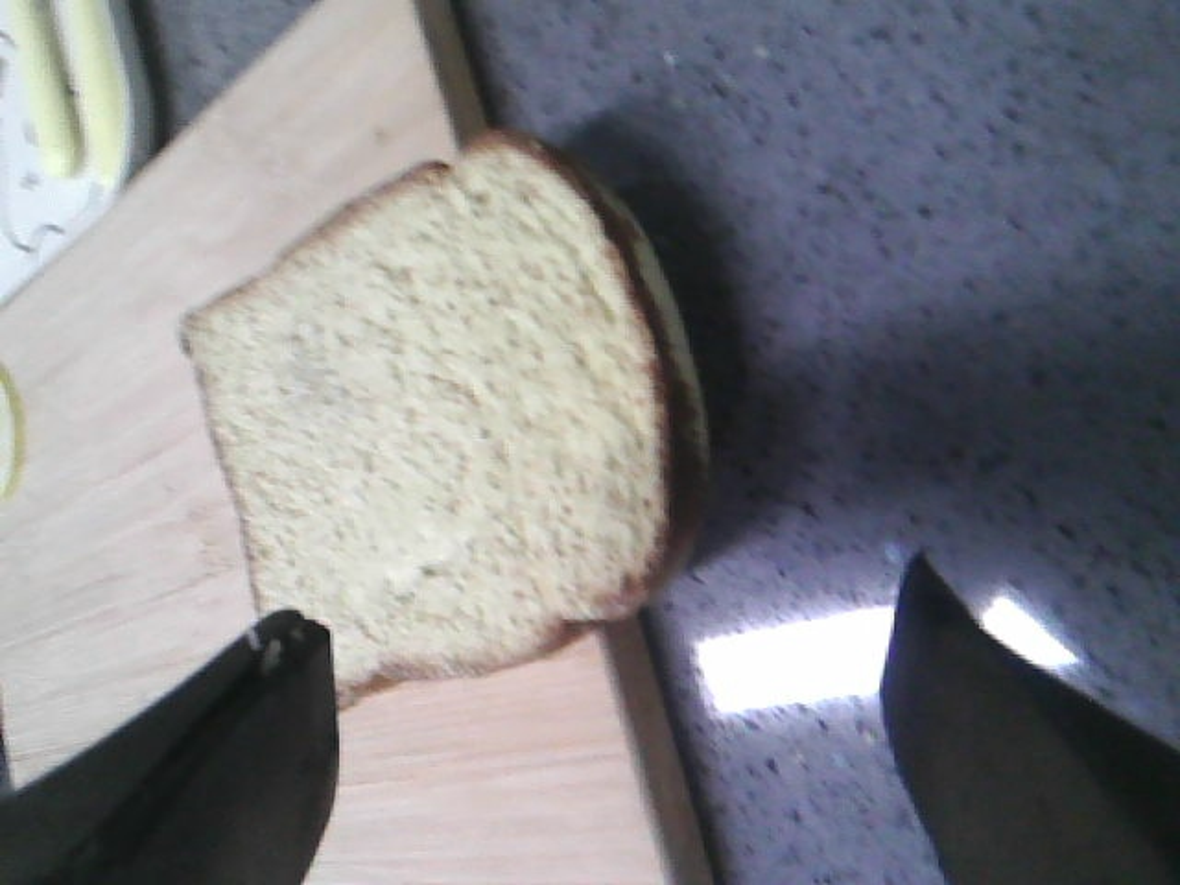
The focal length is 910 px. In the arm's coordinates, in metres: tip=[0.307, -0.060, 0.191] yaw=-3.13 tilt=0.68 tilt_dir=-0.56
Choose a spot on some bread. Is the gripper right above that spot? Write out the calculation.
Bread: at (456, 415)
Going straight down, the gripper lands at: (840, 569)
Gap right in the picture ~ -0.074 m
Gap up in the picture ~ 0.034 m
Picture right, in the arm's axes = (cos(yaw), sin(yaw)) = (cos(-3.13), sin(-3.13)) = (-1.000, -0.012)
Picture up, in the arm's axes = (-sin(yaw), cos(yaw)) = (0.012, -1.000)
Move = gap right * picture right + gap up * picture up = -0.074 * (-1.000, -0.012) + 0.034 * (0.012, -1.000) = (0.074, -0.033) m
Target = tip + move = (0.307, -0.060) + (0.074, -0.033) = (0.381, -0.093) m
Length of the move = sqrt(0.074**2 + (-0.033)**2) = 0.081 m
Lined up (within 0.02 m)? 0.081 >= 0.02, so no
